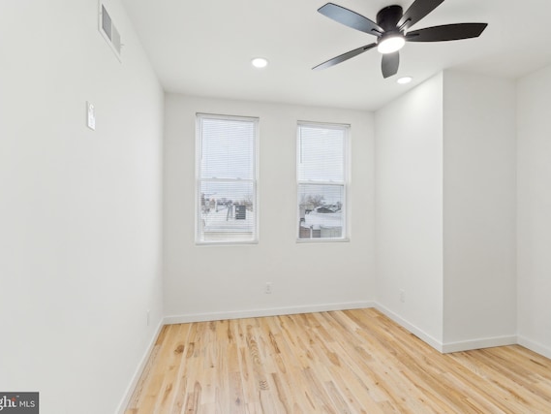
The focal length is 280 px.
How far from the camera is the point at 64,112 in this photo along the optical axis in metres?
1.23

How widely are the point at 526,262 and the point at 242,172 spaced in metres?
3.24

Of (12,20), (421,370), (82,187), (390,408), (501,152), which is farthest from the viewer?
(501,152)

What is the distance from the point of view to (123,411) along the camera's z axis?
1900 millimetres

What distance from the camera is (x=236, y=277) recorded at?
3559 millimetres

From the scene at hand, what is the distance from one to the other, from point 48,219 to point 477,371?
125 inches

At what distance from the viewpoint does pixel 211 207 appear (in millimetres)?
3604

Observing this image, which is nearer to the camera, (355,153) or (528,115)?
(528,115)

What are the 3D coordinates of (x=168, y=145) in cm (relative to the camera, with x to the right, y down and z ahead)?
(-129, -73, 341)

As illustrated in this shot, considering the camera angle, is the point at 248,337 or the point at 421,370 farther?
the point at 248,337

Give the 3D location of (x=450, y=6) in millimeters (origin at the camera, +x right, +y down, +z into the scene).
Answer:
(1167, -1333, 1848)

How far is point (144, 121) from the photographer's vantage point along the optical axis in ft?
8.24

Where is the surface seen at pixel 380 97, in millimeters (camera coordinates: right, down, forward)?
(1294, -1352, 3453)

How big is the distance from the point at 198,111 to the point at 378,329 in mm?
3354

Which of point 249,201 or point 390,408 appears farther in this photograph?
point 249,201

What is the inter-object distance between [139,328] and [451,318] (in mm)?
2871

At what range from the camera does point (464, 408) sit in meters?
1.91

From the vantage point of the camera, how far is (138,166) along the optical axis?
2.35 m

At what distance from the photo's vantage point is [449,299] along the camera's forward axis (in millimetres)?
2716

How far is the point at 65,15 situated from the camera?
1.23 metres

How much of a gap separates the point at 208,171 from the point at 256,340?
2060mm

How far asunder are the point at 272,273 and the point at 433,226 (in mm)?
1954

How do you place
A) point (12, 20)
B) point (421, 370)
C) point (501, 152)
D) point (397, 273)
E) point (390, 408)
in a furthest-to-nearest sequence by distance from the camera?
point (397, 273) > point (501, 152) > point (421, 370) > point (390, 408) > point (12, 20)
